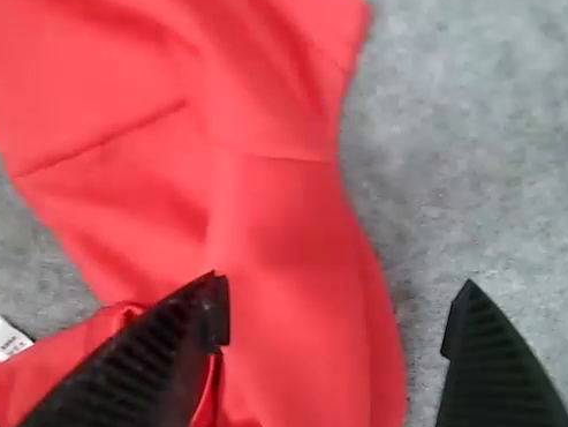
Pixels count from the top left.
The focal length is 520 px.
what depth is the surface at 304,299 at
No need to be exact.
It's roughly 0.16 m from the lens.
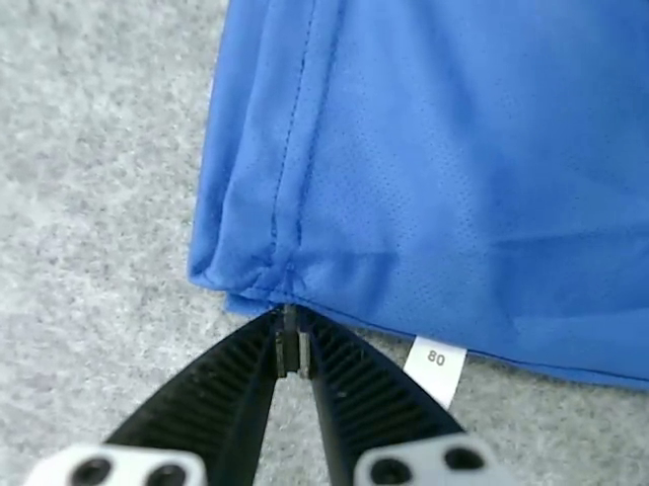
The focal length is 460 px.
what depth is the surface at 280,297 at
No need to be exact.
It's roughly 0.13 m from the lens.
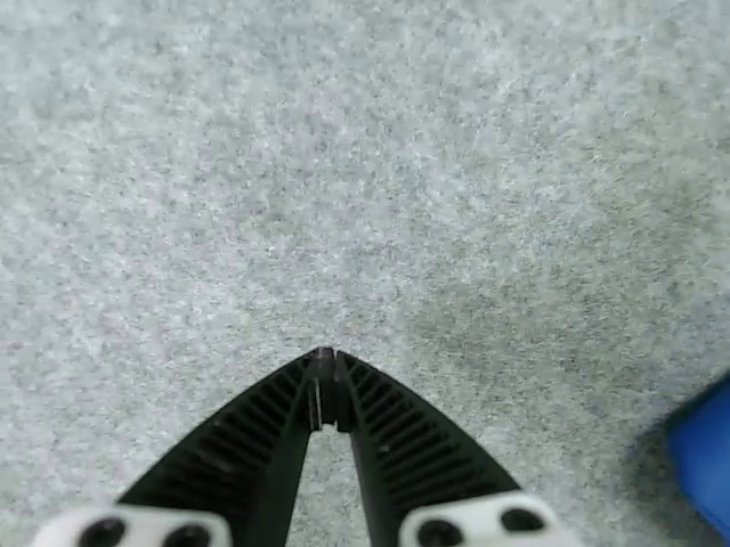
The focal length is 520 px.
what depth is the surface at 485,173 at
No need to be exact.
It's roughly 0.16 m from the lens.
